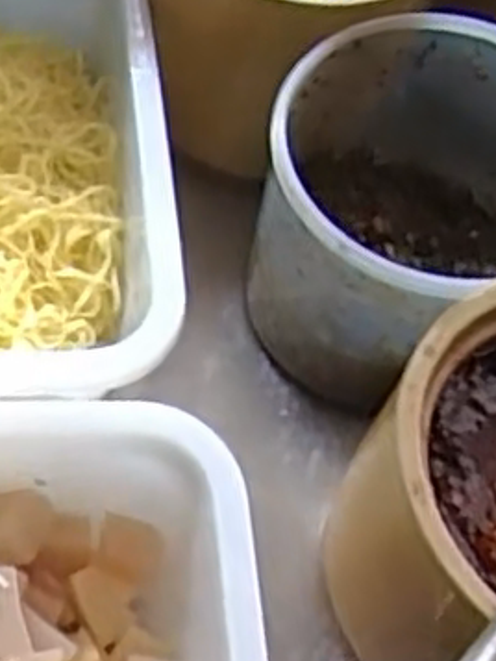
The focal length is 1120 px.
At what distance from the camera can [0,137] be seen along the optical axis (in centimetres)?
57.4

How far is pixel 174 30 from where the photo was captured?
0.594 metres

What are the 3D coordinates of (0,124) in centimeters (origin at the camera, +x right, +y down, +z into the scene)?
(-13.0, -10.8, 57.5)

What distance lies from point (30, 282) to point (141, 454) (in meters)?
0.125

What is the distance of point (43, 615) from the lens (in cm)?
48.9

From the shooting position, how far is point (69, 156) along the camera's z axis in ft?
1.896

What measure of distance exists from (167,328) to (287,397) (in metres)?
0.141

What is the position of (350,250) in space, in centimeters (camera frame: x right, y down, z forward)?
(4.3, -3.5, 48.6)

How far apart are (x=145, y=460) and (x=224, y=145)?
233 mm

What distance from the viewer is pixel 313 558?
1.880ft

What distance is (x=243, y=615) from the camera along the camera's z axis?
445 millimetres

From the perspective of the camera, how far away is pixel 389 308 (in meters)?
0.512

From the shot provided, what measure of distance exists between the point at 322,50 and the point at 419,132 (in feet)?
0.384

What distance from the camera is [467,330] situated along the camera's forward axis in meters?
0.456

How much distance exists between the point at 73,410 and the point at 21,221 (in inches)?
5.28

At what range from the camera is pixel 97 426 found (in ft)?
1.509

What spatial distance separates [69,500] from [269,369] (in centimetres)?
15.2

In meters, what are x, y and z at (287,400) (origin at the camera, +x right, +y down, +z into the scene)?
(0.021, 0.037, 0.613)
